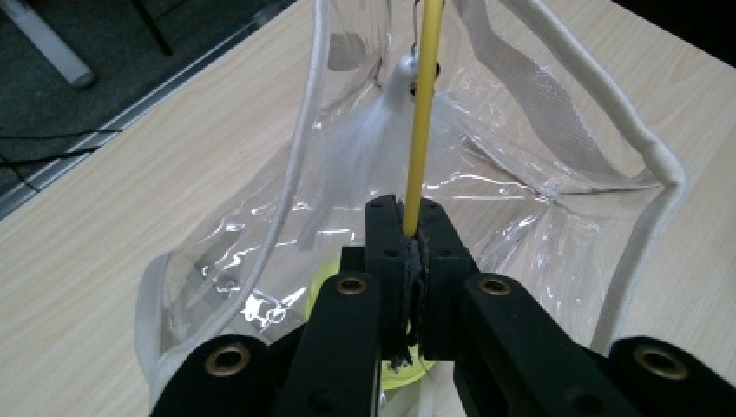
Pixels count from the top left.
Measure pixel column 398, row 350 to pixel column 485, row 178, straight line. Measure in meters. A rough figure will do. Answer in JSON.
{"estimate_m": 0.26}
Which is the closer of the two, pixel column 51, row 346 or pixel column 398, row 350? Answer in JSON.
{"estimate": "pixel column 398, row 350"}
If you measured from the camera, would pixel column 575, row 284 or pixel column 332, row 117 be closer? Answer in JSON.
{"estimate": "pixel column 575, row 284"}
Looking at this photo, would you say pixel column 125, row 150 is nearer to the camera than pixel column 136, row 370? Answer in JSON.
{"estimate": false}
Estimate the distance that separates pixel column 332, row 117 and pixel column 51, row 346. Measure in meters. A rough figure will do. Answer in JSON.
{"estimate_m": 0.28}
